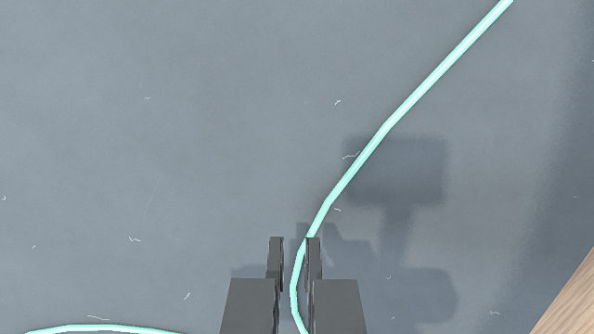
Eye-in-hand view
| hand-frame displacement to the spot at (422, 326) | 8 cm right; 10 cm down; 4 cm forward |
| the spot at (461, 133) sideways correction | 8 cm right |
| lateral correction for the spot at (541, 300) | right |
